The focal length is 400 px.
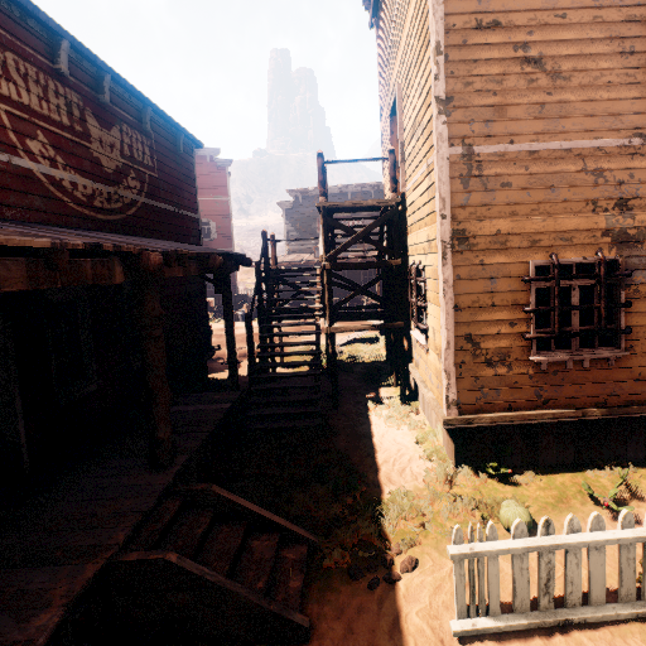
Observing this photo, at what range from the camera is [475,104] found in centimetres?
549

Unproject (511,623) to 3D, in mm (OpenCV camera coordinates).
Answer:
(1720, 2706, 3712)

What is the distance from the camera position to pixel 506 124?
5.51m

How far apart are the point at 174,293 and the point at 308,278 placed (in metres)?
24.3

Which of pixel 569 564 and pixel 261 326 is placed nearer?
pixel 569 564

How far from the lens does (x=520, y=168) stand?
5.59 metres

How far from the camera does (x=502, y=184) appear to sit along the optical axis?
564 centimetres

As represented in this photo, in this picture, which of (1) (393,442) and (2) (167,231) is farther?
(2) (167,231)

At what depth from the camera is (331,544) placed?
5139mm

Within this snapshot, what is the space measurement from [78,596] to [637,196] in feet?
26.2

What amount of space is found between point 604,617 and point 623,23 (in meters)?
7.36

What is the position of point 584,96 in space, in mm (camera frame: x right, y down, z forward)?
(3813, -3296, 5374)

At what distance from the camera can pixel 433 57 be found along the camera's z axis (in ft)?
17.8

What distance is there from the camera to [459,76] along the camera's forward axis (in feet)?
17.9

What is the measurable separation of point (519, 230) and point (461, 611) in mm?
4748

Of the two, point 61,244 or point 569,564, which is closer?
point 61,244

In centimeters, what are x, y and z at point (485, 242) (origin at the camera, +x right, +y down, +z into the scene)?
(243, -120, 578)

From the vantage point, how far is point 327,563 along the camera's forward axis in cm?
487

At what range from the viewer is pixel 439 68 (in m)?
5.43

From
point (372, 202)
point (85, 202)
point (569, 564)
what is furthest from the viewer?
point (372, 202)

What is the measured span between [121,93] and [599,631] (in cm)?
1065

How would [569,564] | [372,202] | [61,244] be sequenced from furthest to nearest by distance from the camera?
[372,202] → [569,564] → [61,244]

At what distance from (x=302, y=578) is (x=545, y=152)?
250 inches
